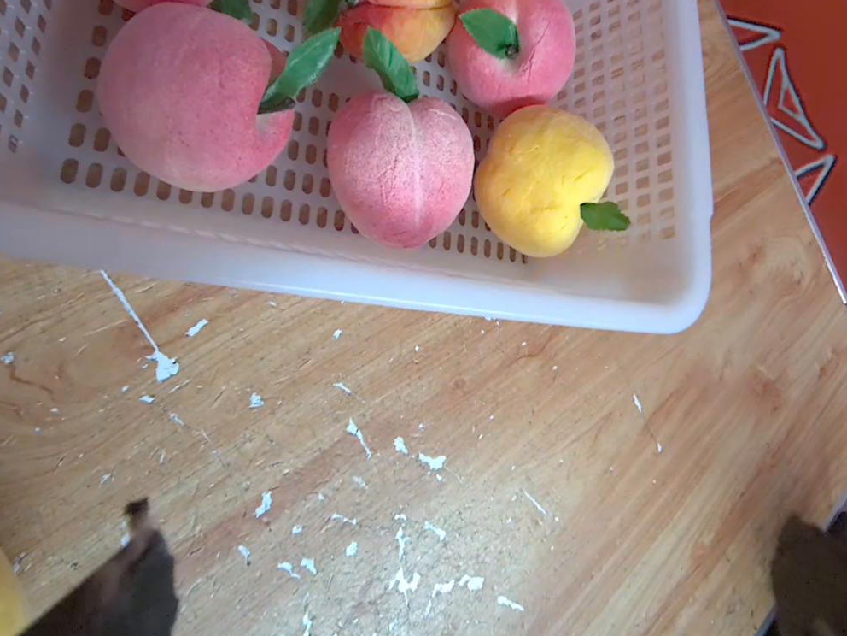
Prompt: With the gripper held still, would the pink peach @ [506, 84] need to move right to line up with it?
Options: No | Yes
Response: No

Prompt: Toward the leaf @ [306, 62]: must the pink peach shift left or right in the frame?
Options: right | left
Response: left

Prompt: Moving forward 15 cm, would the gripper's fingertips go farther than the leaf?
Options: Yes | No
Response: No

